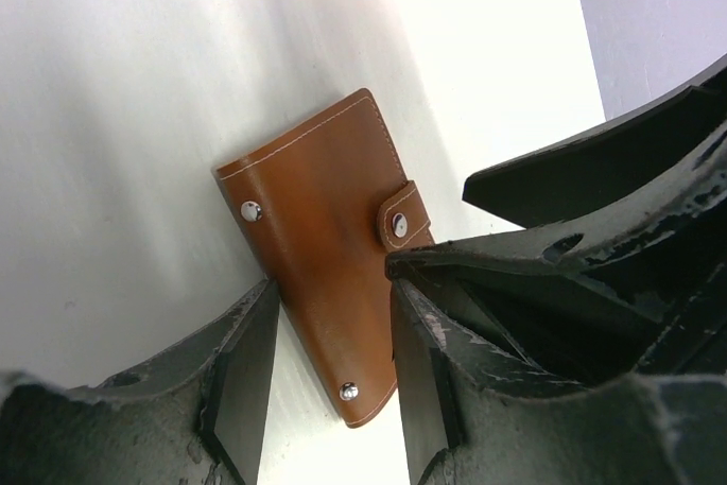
1. What lateral correction lines the TCP up with the wallet? Reply in plain English.
For the wallet: 0.3 centimetres left.
2. Would a 6 centimetres advance of the TCP along its approach vector fall short of the wallet? (yes/no)
No
